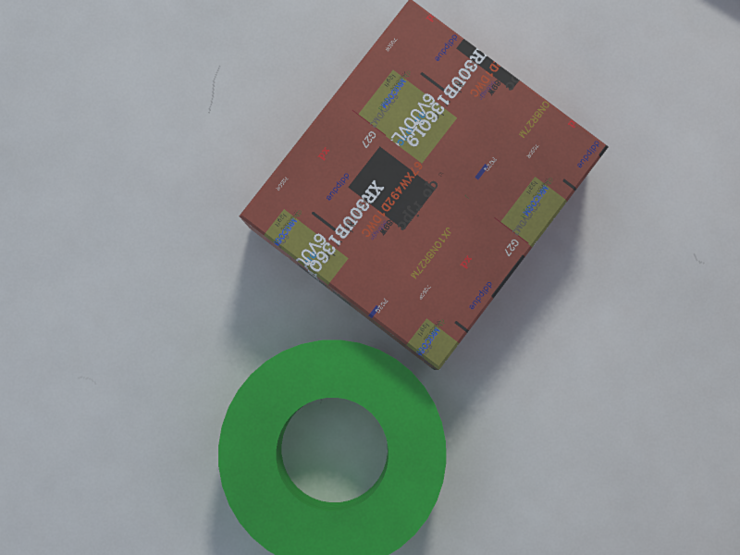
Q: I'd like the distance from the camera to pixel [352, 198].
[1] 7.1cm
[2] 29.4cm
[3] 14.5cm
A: 2
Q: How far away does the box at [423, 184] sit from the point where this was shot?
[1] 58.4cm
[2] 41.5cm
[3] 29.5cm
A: 3
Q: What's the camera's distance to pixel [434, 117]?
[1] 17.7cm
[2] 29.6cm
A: 2
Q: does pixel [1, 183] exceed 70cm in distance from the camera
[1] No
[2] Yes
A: 1
